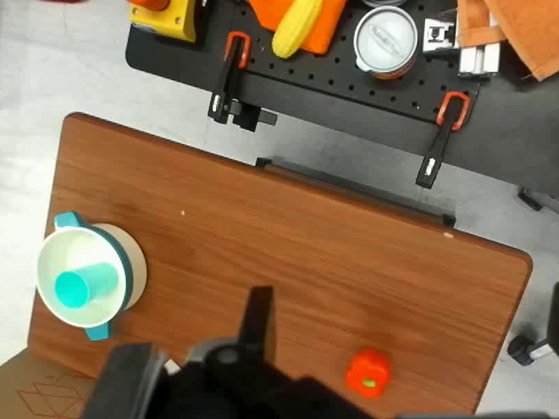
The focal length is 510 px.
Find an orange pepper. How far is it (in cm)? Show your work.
Pixel: (368, 373)
Edge pixels: (359, 393), (379, 351)
Size in pixels = √((379 − 359)² + (393 − 351)²) = 47 px
True size ≈ 5.3 cm
Distance from the camera = focal length × true size ÷ size in pixels = 510 × 5.3 ÷ 47 = 57.5 cm
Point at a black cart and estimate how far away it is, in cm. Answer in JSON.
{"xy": [324, 97], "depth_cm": 61.3}
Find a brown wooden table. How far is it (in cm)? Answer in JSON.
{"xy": [324, 263], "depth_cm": 60.5}
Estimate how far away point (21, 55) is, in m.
1.516
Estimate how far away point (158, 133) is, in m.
1.452
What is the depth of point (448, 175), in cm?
126.1
